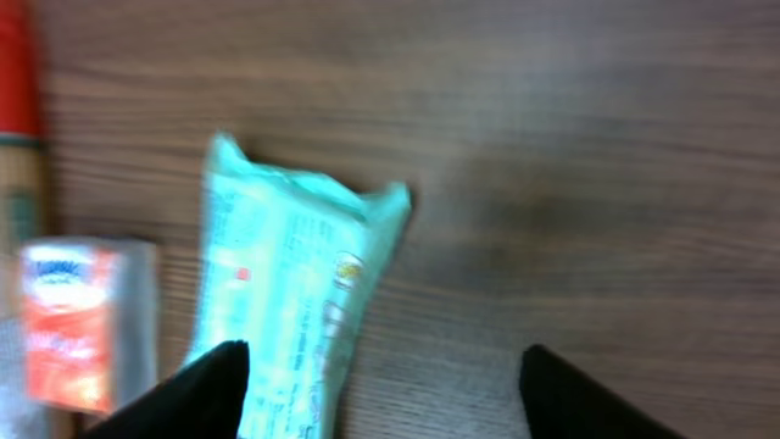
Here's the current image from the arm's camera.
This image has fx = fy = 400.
Q: Quick one: depth of the snack packet at [88, 274]?
A: 16.1 centimetres
Q: How much length does the snack packet at [88, 274] have?
A: 7.5 centimetres
